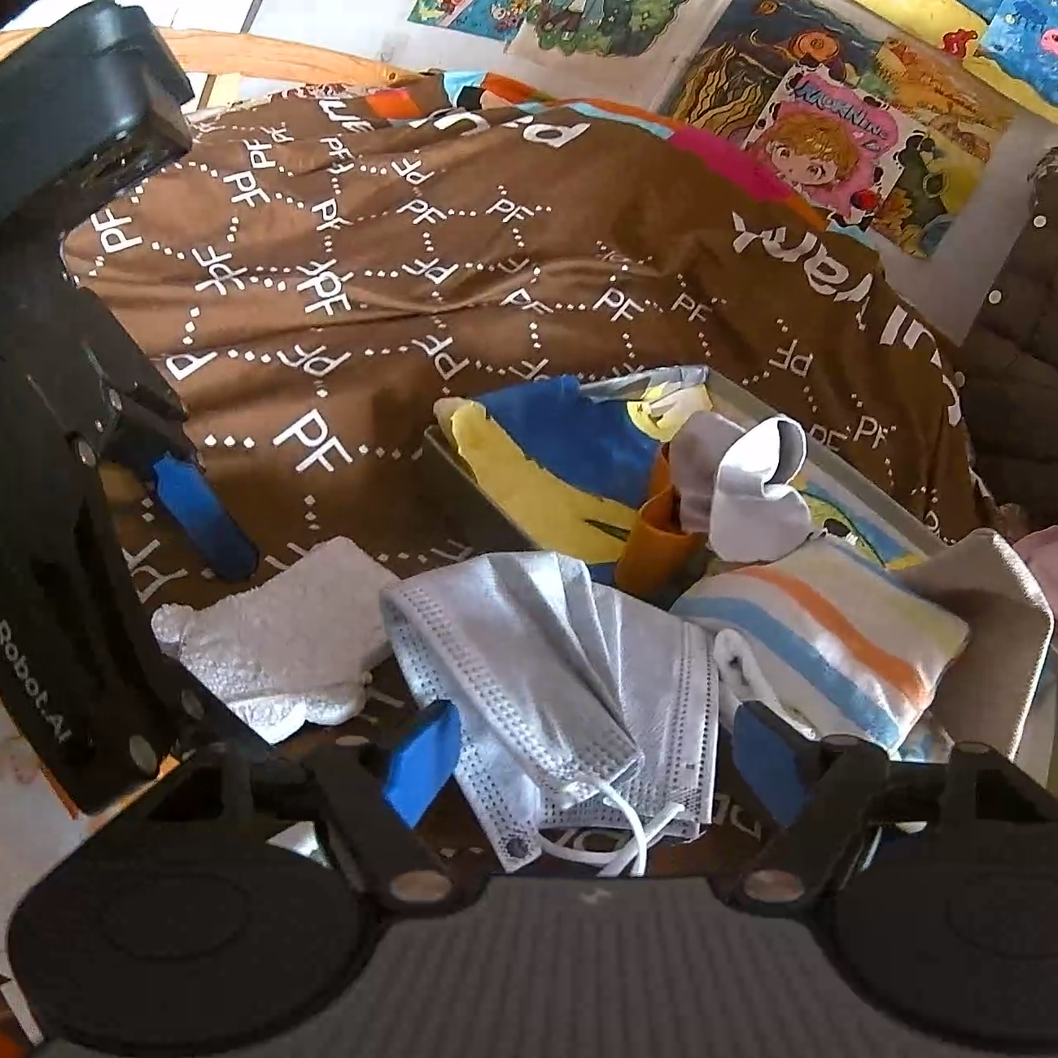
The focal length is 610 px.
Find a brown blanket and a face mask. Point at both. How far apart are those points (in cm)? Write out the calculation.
Brown blanket: at (428, 269), depth ≈ 38.8 cm
Face mask: at (574, 668), depth ≈ 16.4 cm
Offset across the image ≈ 26.8 cm
Depth offset = 38.8 - 16.4 = 22.4 cm
Total distance = √(offset across the image² + depth offset²) = √(26.8² + 22.4²) = 34.9 cm
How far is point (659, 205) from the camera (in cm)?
50.1
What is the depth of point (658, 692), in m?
0.176
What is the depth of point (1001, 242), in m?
0.778
